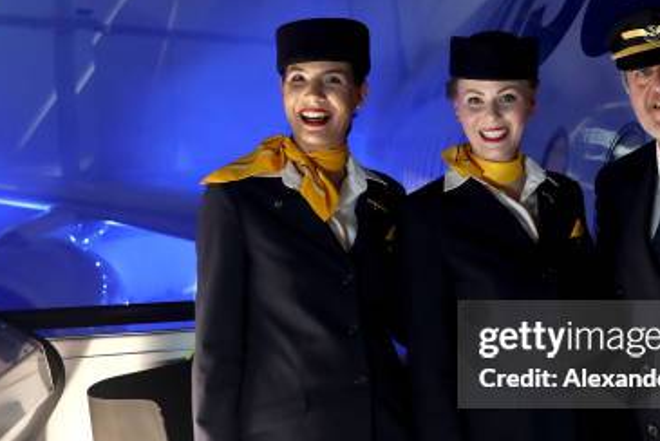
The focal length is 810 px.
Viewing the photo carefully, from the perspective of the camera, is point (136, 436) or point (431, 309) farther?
point (136, 436)

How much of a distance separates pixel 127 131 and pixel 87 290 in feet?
1.67

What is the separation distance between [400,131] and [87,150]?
1.01 meters

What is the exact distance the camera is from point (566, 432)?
1699mm

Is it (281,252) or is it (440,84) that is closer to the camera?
(281,252)

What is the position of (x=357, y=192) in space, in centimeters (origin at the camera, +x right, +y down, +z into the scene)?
(6, -6, 180)

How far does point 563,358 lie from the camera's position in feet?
5.87

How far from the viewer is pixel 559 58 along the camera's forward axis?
2813mm

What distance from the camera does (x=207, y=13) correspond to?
2.58m

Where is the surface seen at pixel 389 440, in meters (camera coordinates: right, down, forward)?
(0.13, 0.47, 1.71)

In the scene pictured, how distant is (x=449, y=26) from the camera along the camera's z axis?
273 centimetres

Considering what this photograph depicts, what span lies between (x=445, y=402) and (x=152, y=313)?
118cm

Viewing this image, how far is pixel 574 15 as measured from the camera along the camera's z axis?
2.79m

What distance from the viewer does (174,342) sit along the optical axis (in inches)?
99.6

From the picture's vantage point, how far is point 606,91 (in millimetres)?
2825

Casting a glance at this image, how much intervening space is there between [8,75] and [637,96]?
178 cm

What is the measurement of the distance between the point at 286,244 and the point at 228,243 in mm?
121

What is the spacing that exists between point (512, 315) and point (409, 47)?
1276 mm

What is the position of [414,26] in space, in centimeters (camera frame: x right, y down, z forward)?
(29, -65, 272)

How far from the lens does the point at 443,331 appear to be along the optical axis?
1.70m

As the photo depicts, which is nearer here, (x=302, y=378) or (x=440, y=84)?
(x=302, y=378)
